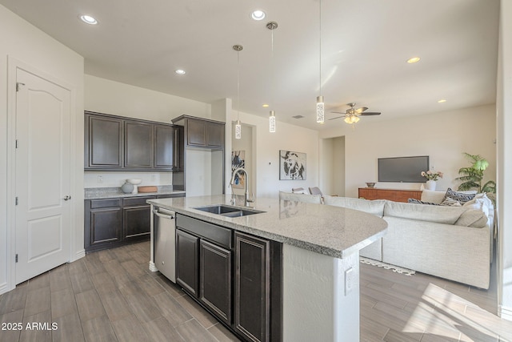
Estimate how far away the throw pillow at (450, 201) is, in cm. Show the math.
Edge pixels: (441, 202), (462, 204)
Physical size: about 35.1 cm
Size in pixels = sqrt((462 - 441)^2 + (204 - 202)^2) = 21 px
Focal length: about 230 px
Depth = focal length * physical size / size in pixels = 230 * 35.1 / 21 = 384.4 cm
